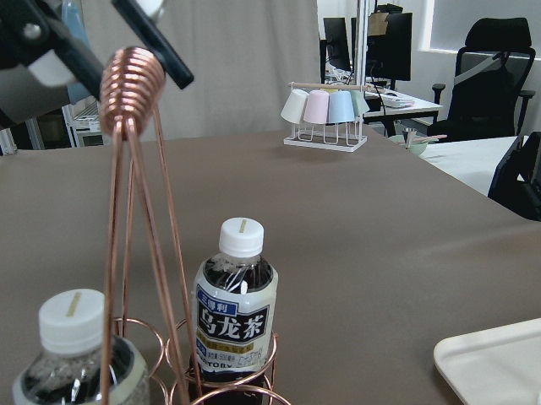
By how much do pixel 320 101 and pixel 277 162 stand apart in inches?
8.37

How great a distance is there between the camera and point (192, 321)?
0.297m

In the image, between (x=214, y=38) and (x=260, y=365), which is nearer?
(x=260, y=365)

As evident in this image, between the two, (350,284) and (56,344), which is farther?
(350,284)

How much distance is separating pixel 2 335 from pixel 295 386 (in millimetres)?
374

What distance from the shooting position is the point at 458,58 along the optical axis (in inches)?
116.75

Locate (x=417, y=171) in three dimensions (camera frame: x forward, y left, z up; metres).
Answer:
(0.943, -0.351, 0.072)

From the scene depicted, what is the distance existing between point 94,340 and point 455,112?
326.1 cm

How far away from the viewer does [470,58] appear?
2.895 metres

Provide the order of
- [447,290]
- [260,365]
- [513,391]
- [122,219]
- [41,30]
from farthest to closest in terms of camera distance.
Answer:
[122,219]
[447,290]
[513,391]
[260,365]
[41,30]

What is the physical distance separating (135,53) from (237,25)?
179.3 centimetres

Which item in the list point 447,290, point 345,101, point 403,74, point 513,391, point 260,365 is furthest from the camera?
point 403,74

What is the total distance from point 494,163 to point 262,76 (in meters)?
1.078

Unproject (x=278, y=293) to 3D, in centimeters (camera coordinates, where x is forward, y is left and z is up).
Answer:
(54.4, -1.0, -12.8)

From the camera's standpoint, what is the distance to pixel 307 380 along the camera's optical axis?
0.407m

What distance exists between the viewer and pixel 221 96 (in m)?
1.864

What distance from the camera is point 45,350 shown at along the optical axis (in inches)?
7.92

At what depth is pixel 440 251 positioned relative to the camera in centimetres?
62.0

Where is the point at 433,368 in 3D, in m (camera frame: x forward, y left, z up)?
(0.415, -0.172, -0.178)

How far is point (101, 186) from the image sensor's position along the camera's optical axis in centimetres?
94.7

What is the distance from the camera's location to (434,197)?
2.634 feet

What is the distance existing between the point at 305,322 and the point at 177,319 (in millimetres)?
165

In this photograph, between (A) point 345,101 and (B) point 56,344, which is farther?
(A) point 345,101
